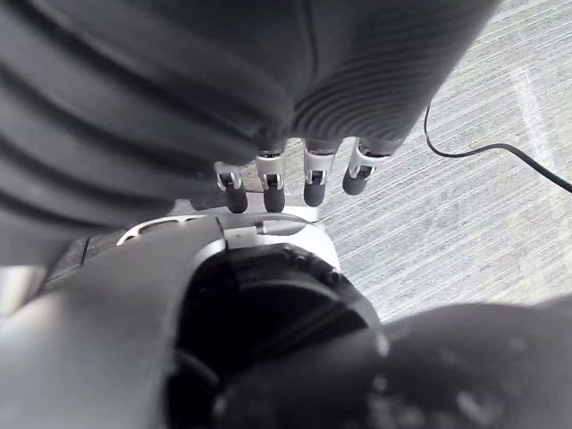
Depth order question: does pixel [172, 199] come after pixel [407, 269] going away from the camera? Yes or no? -> No
Please report the distance between the lens and pixel [39, 287]. I need it in inches. Just the number. -> 2.8
Looking at this photo, what's the depth of pixel [510, 285] in inches? Just the number. -> 30.0
How far would I have to move to get from pixel [172, 199] to pixel [560, 70] in a straight line in inches? Just the number. -> 42.1
What is the direct line distance between pixel [510, 285] and pixel [407, 269] in inches? Just the number. -> 12.1
Estimate depth: pixel [545, 98]. I need it in inches. Just the number. -> 27.5
From the camera, how far is pixel [560, 151] in inches? Just the number. -> 29.0
At what distance from the camera does pixel [560, 70] appear in inches? Just the number. -> 27.1
